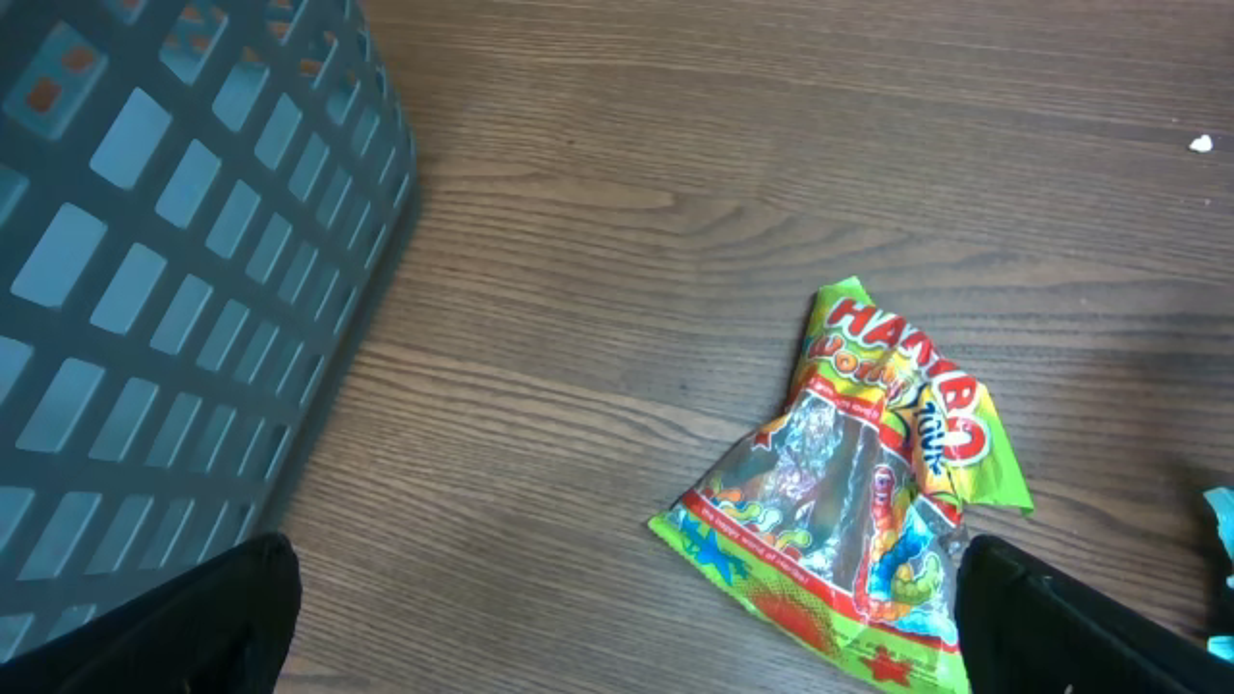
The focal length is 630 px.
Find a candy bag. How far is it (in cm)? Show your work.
Location: (816, 527)
Endpoints: (788, 633), (974, 380)
Size in the image = √((974 − 788)² + (633 − 380)²) = 314 px
Real size ≈ 13.5 cm
Distance from the camera = focal length × real size ÷ size in the image = 630 × 13.5 ÷ 314 = 27.1 cm
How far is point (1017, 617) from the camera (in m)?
0.066
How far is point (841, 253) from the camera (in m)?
0.342
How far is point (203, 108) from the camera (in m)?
0.191
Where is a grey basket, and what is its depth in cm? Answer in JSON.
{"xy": [207, 155], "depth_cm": 19.6}
